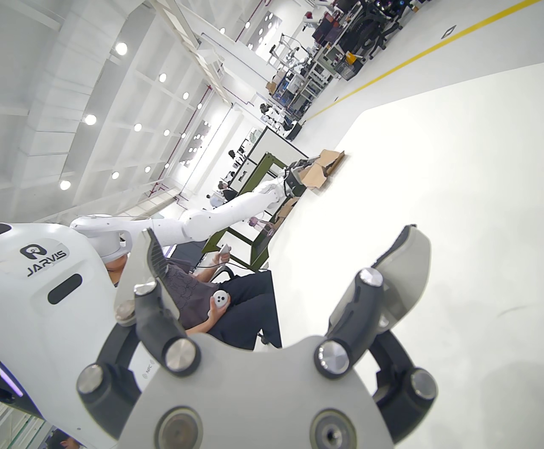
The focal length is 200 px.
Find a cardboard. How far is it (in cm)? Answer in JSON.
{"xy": [314, 175], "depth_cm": 65.2}
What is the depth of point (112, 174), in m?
5.012
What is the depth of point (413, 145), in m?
0.372
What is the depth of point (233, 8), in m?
4.950
